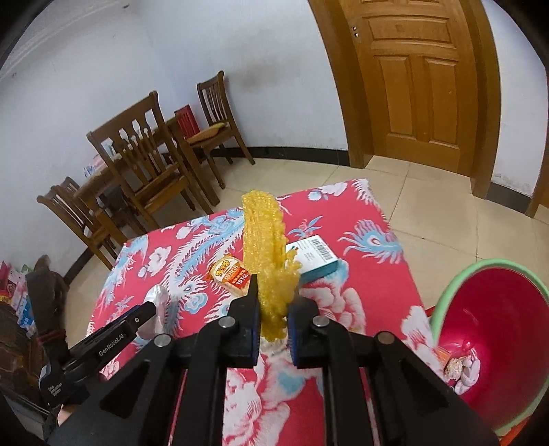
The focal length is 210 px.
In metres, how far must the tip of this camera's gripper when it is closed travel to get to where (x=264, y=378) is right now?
0.12

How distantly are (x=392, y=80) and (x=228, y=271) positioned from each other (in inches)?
55.63

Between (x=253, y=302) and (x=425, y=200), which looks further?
(x=425, y=200)

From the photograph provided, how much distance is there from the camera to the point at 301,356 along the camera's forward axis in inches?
2.51

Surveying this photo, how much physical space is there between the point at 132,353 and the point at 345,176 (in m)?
1.41

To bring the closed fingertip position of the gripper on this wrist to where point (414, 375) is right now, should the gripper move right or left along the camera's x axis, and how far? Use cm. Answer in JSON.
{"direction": "right", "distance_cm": 4.5}

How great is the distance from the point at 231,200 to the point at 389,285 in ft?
4.80

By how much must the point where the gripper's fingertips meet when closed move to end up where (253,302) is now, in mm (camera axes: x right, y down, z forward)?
(-10, -2, -37)

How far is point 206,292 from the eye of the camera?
27.6 centimetres

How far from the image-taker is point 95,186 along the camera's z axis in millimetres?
873

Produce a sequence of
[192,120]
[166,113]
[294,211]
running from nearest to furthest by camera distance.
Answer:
[294,211] → [192,120] → [166,113]

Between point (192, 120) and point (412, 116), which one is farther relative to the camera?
point (192, 120)

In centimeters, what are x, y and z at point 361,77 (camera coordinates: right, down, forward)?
(57.6, -97.6, 102.2)

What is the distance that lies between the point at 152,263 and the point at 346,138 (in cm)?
133.9

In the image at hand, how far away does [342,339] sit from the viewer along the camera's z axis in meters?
0.07

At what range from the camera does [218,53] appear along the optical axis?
49.97 inches

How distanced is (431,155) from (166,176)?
65.72 inches

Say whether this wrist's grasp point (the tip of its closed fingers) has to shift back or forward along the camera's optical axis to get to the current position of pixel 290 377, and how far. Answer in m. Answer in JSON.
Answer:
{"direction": "forward", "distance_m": 0.036}

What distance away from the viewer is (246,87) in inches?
56.01

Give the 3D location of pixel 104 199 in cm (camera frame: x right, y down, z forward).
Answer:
(-162.0, -26.6, 154.7)

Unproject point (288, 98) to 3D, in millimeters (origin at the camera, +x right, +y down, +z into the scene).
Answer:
(112, -918, 1307)

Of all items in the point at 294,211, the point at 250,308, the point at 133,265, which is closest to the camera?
the point at 250,308

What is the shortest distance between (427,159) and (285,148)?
3.675ft

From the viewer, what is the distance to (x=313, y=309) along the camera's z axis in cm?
8.6

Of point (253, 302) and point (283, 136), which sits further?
point (283, 136)

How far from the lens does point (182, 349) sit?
6.4 centimetres

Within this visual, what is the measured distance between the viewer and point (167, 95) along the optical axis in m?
2.06
